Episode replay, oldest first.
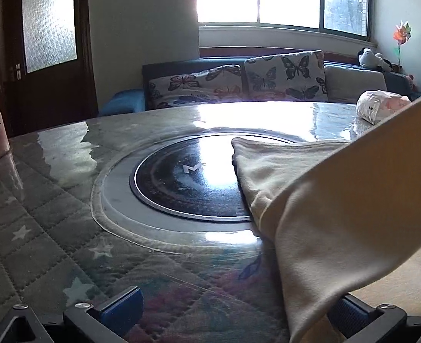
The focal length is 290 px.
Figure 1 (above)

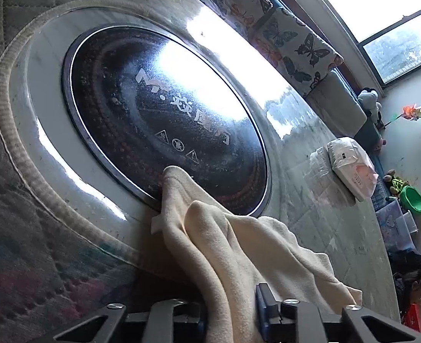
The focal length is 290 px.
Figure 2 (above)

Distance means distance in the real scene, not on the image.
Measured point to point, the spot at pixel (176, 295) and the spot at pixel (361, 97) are 257.8 centimeters apart.
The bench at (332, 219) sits 38.6 centimeters from the camera.
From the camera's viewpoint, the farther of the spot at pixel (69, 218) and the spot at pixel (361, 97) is the spot at pixel (361, 97).
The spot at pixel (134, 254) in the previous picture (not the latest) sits 20.1 centimeters from the camera.
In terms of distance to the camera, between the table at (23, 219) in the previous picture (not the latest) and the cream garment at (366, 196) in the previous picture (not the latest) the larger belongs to the table.
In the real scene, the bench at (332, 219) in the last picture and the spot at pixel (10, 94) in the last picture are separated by 40.8 centimeters, point to point.
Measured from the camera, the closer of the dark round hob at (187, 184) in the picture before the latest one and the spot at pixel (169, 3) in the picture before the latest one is the dark round hob at (187, 184) in the picture before the latest one.
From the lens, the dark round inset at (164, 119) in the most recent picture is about 23.0 centimeters away.
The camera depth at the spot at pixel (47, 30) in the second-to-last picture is 191.4 centimeters.
